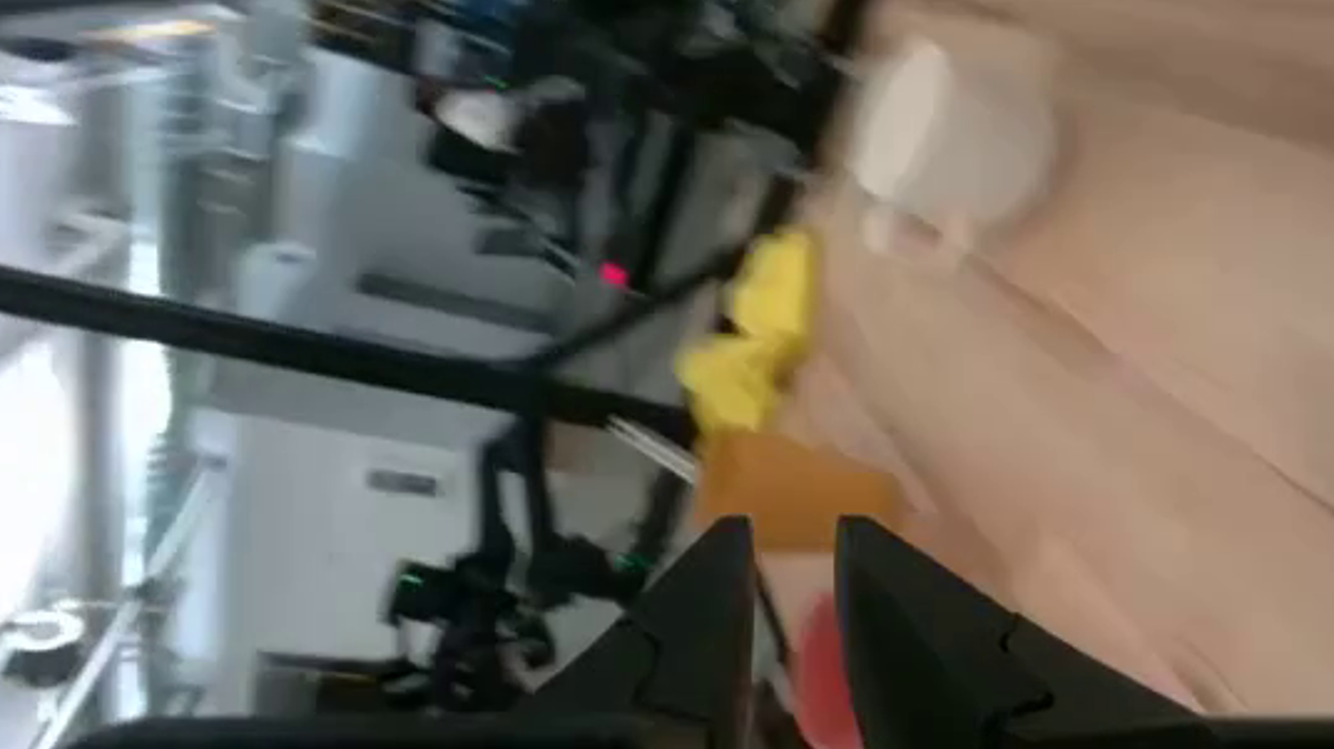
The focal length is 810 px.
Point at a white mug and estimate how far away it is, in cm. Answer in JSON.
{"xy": [951, 145], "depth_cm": 43.3}
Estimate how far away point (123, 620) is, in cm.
423.5
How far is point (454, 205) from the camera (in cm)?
462.1
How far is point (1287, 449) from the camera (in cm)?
30.7
